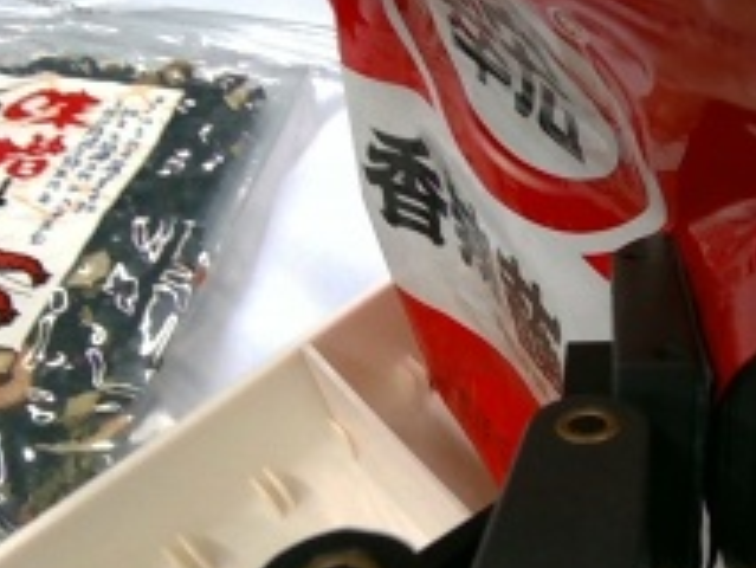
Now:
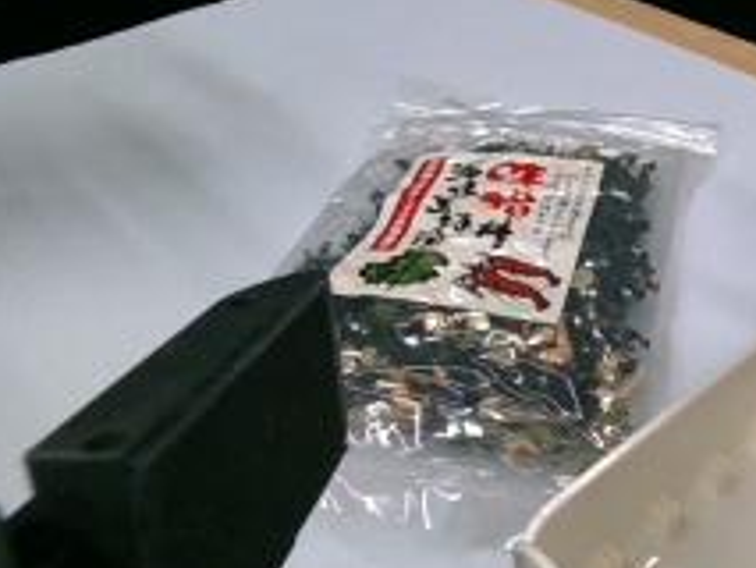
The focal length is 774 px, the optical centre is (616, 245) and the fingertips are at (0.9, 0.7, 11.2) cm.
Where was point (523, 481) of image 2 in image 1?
out of view
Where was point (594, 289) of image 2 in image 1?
[102, 285]
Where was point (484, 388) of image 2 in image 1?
out of view
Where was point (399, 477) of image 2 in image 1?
out of view
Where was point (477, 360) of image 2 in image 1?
out of view
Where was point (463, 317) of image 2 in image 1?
out of view
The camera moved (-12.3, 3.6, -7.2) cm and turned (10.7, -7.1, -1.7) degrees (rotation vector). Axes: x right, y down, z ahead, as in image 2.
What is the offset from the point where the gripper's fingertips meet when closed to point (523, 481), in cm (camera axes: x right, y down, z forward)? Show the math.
Same point in image 1: out of view, so can't triangulate
Depth by eye ~ 26.5 cm
Right of the camera = (x - centre x) * depth / focal length = (523 - 616) * 26.5 / 774 = -3.2 cm
Down from the camera = (y - centre y) * depth / focal length = (481 - 245) * 26.5 / 774 = 8.1 cm
Offset = (right, down, depth) - fingertips = (-3.2, 8.1, 26.5) - (0.9, 0.7, 11.2) = (-4.1, 7.4, 15.3) cm
Between the fingers? no
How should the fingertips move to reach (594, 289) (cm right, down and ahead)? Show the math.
Same point in image 1: (102, 285)
Lens distortion: small
Without the rotation = (102, 285) rotated by (-10.7, 7.1, 1.7) degrees = (217, 412)
Disparity in x = 217 - 594 = -377 px
Pixels from centre = 217 - 616 = -399 px
Depth = (focal length * move right - pixels from centre * move ahead) / disparity = (774 * (-12.3) - (-399) * (-7.2)) / (-377) = (-9520.2 - 2872.8) / (-377) = -12393 / (-377) = 32.9 cm
Right of the camera = (x - centre x) * depth / focal length = (594 - 616) * 32.9 / 774 = -0.9 cm
Down from the camera = (y - centre y) * depth / focal length = (289 - 245) * 32.9 / 774 = 1.9 cm
Offset = (right, down, depth) - fingertips = (-0.9, 1.9, 32.9) - (0.9, 0.7, 11.2) = (-1.8, 1.2, 21.7) cm
Between the fingers? no
